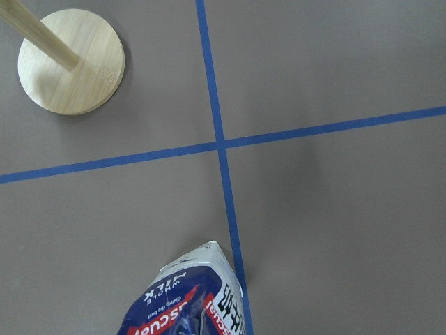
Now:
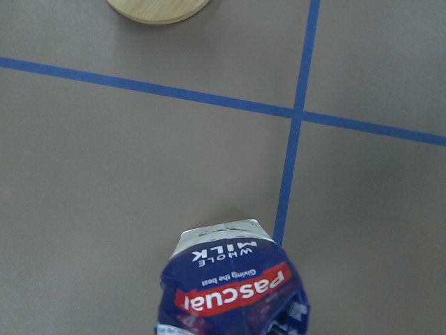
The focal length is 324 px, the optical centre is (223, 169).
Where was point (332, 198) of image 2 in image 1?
[269, 202]
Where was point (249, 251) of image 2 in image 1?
[177, 283]
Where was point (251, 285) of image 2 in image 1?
[177, 308]
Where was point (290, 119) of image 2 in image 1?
[216, 151]
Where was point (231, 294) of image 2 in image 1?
[164, 319]
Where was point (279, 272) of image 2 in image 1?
[193, 293]
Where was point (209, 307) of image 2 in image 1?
[152, 333]
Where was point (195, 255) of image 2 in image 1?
[146, 296]
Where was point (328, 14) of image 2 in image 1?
[219, 56]
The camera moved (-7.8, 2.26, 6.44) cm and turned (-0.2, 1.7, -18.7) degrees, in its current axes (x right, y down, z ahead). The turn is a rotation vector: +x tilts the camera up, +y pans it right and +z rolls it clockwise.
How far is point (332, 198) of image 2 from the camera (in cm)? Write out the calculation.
Same point in image 1: (269, 202)
Lens distortion: small
Corrected for the turn = (269, 202) rotated by (0.2, -1.7, 18.7) degrees = (247, 212)
Shift in x = 247 - 332 = -85 px
Pixels from centre = 247 - 223 = 24 px
Depth = (focal length × move right - pixels from centre × move ahead) / shift = (324 × (-7.8) - 24 × 6.44) / (-85) = (-2527.2 - 154.56) / (-85) = -2681.76 / (-85) = 31.6 cm
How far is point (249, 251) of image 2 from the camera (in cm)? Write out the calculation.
Same point in image 1: (177, 283)
Lens distortion: small
Corrected for the turn = (177, 283) rotated by (0.2, -1.7, 18.7) degrees = (133, 260)
Shift in x = 133 - 249 = -116 px
Pixels from centre = 133 - 223 = -90 px
Depth = (focal length × move right - pixels from centre × move ahead) / shift = (324 × (-7.8) - (-90) × 6.44) / (-116) = (-2527.2 - (-579.6)) / (-116) = -1947.6 / (-116) = 16.8 cm
